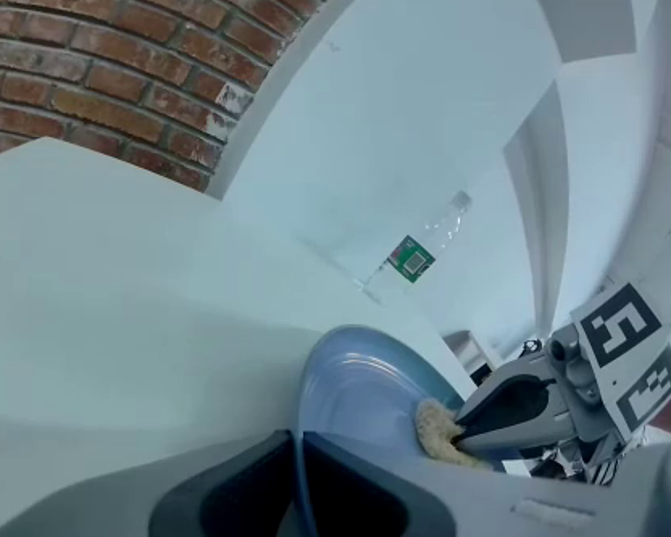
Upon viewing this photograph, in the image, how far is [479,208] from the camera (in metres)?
0.897

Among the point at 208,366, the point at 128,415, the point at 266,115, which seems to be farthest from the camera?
the point at 266,115

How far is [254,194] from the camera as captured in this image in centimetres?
35.0

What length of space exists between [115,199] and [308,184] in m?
0.266

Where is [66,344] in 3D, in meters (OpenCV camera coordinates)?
(-0.121, 0.029, 0.067)

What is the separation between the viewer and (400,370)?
0.712 ft

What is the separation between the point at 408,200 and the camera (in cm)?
47.3

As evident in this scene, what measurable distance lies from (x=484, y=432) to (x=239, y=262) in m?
0.276

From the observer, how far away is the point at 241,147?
35.2 cm

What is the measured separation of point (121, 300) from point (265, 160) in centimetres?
28.2

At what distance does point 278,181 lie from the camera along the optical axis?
13.97 inches

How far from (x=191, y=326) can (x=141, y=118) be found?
0.473m

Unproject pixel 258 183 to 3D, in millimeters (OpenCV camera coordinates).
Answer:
(-108, -128, 344)

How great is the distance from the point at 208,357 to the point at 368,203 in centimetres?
38.5

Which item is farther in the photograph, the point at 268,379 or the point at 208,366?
the point at 268,379

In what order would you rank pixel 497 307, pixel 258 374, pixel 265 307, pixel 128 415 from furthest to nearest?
pixel 497 307
pixel 265 307
pixel 258 374
pixel 128 415

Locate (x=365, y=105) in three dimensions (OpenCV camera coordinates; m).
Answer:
(0.049, -0.241, 0.342)

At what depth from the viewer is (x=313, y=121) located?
0.328 metres

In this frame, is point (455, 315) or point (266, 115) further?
point (455, 315)

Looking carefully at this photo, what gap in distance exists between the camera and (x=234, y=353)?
0.138 m

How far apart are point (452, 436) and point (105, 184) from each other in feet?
1.336

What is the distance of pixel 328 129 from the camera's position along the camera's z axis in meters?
0.343
